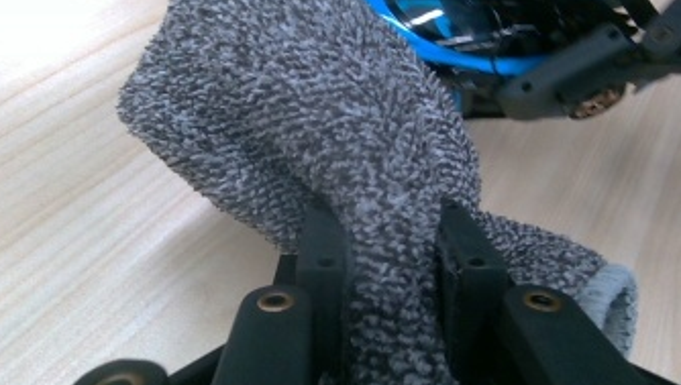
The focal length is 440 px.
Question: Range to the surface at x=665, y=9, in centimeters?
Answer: It's roughly 13.0 centimeters from the lens.

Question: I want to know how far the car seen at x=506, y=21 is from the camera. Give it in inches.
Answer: 5.9 inches or so.

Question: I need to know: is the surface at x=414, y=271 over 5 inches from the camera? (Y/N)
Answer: N.

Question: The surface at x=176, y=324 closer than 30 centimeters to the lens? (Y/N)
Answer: Y.

